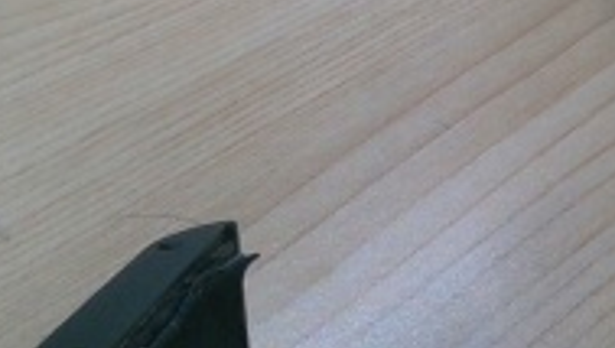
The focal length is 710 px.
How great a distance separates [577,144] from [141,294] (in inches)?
4.83

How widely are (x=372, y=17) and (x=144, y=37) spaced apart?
60mm

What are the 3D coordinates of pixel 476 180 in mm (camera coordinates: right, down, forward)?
(41, 1, 166)

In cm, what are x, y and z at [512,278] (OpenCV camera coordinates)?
(4.6, 2.3, 15.4)

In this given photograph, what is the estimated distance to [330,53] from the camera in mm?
189

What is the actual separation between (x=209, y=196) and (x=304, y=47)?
0.048 meters

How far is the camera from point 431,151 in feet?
0.563

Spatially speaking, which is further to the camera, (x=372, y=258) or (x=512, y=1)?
(x=512, y=1)

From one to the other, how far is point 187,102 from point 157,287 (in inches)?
4.33

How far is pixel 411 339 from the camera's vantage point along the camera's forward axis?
150 mm

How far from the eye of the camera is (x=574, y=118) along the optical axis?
0.171m

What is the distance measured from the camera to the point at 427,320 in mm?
152

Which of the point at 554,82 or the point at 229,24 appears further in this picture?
the point at 229,24

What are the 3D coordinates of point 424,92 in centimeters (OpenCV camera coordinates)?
(3.0, -2.1, 18.0)

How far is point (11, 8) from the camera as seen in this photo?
0.209 meters

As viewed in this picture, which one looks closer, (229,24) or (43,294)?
(43,294)

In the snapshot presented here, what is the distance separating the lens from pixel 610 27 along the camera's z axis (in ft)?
0.600

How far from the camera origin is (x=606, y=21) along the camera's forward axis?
0.184 m

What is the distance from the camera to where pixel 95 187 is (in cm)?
17.9

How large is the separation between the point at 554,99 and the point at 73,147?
120 mm
